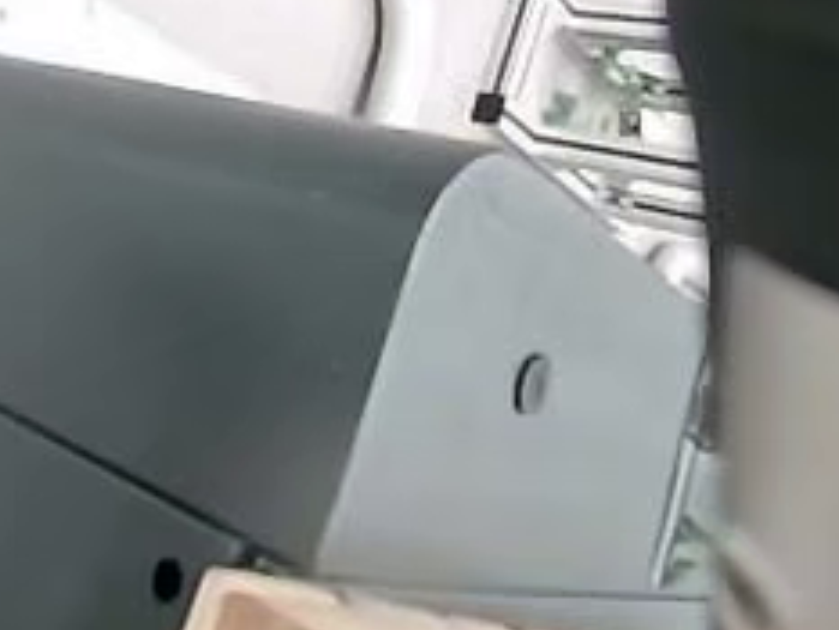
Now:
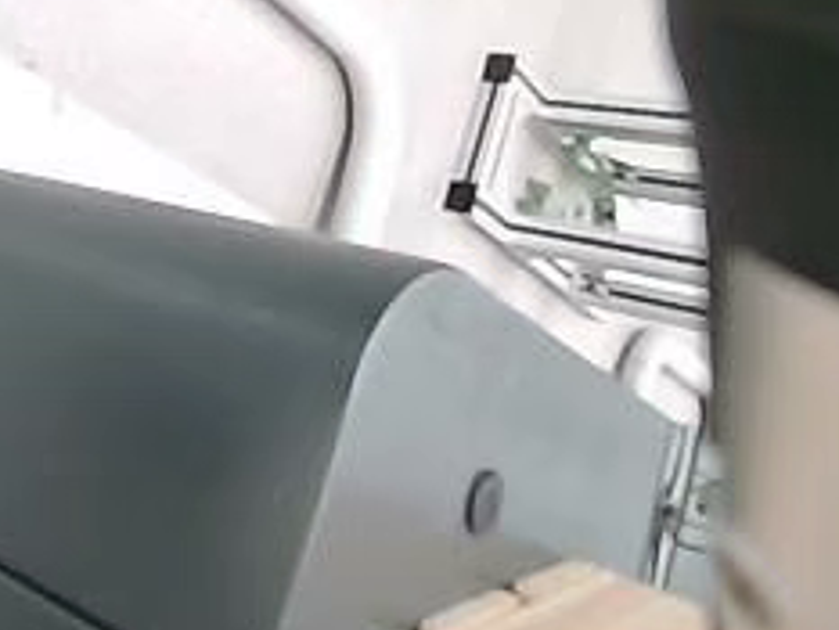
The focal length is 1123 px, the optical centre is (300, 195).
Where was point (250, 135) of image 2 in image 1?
[282, 39]
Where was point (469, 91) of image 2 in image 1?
[499, 2]
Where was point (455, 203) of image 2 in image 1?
[482, 114]
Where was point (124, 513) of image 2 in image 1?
[179, 389]
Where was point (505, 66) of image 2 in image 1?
out of view
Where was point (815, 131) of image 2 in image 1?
on the gripper
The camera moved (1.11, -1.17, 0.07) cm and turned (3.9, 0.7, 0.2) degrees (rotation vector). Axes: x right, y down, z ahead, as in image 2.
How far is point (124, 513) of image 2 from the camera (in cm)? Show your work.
Match in image 1: (179, 389)
Lens distortion: small
Corrected for the turn = (179, 389) rotated by (-3.9, -0.7, -0.2) degrees = (164, 470)
Shift in y = 470 - 513 = -43 px
Pixels from centre = 470 - 195 = 275 px
Depth = (focal length * move down - pixels from centre * move ahead) / shift = (1123 * (-1.17) - 275 * 0.07) / (-43) = (-1313.91 - 19.25) / (-43) = -1333.16 / (-43) = 31.0 cm
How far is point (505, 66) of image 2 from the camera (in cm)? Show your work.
Match in image 1: out of view, so can't triangulate
Depth: about 120.6 cm
